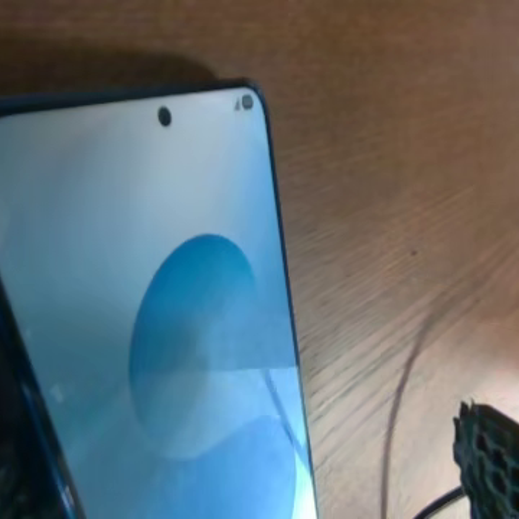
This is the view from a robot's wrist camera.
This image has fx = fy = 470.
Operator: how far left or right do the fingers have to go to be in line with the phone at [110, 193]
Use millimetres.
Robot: My estimate is 28 mm left.
